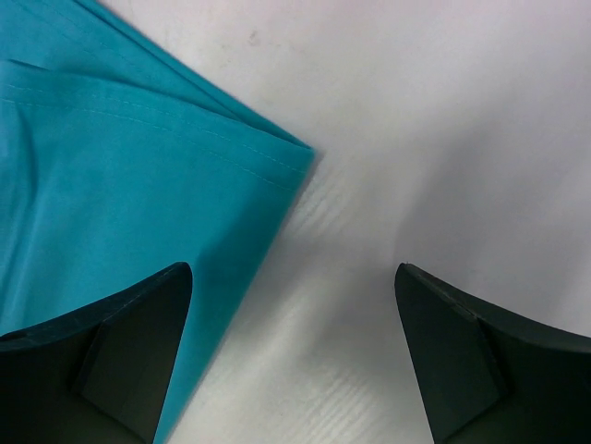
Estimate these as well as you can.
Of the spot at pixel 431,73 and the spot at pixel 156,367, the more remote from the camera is the spot at pixel 431,73.
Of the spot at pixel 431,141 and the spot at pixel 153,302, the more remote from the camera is the spot at pixel 431,141.
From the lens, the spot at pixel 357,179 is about 15 cm away.
